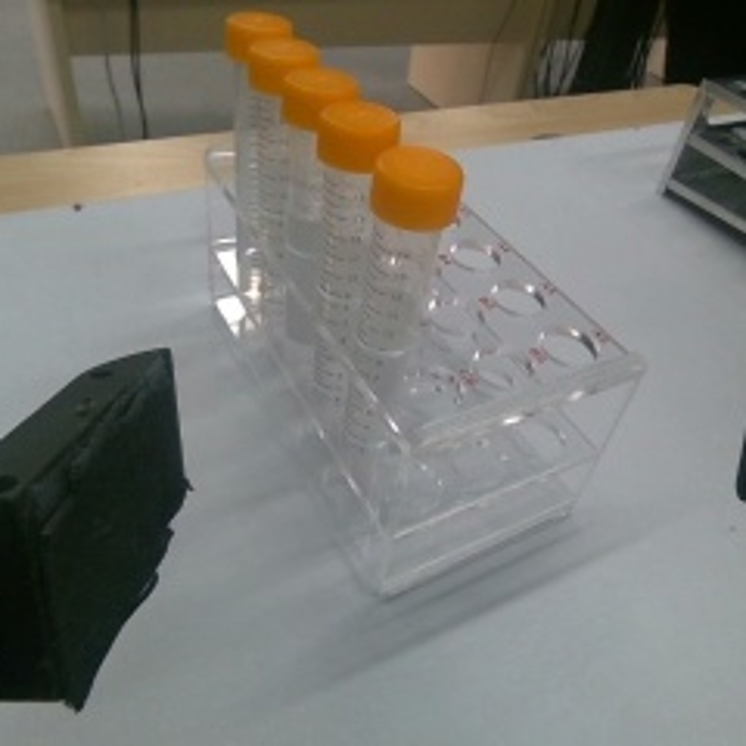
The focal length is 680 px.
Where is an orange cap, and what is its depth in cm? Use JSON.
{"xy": [418, 191], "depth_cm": 14.8}
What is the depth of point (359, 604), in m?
0.203
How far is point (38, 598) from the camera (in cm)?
6.4
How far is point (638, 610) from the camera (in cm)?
21.4
